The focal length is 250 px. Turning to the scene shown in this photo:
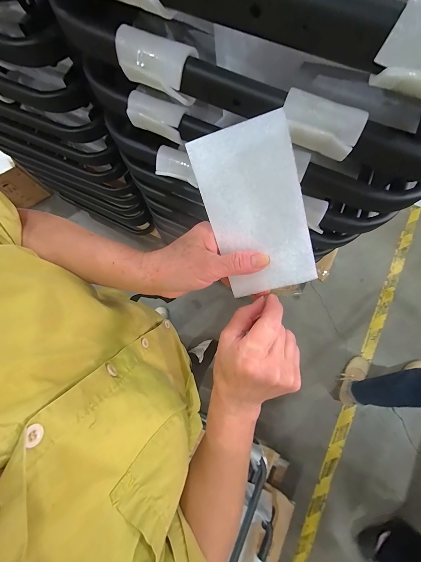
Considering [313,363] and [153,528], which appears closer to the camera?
[153,528]

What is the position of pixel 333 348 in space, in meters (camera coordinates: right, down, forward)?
(0.621, 0.339, 1.238)

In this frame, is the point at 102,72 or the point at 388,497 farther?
the point at 388,497

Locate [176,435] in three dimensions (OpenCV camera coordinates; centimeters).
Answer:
(-3.0, 14.1, 22.8)

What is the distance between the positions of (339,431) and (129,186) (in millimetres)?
1417

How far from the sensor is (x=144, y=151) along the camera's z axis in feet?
1.398

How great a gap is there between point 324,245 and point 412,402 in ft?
2.477

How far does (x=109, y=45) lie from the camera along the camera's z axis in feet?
0.897

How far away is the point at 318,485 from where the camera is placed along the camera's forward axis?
1.151m

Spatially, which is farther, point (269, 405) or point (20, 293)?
point (269, 405)

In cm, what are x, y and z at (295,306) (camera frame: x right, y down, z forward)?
(45.6, 13.5, 130.3)

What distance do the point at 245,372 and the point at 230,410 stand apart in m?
0.063

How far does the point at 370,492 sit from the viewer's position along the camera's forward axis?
1172 mm

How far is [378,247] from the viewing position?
4.367ft

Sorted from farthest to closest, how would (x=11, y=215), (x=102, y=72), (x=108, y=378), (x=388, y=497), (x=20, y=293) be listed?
(x=388, y=497), (x=102, y=72), (x=11, y=215), (x=108, y=378), (x=20, y=293)

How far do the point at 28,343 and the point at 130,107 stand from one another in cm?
33.4

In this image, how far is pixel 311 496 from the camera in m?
1.136

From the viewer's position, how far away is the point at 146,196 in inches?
24.80

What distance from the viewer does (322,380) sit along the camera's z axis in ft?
3.968

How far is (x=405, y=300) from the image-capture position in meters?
1.314

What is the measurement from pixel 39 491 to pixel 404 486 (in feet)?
5.405

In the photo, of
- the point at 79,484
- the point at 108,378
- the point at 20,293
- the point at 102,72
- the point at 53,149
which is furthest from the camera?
the point at 53,149

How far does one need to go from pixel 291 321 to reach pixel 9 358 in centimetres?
127.8
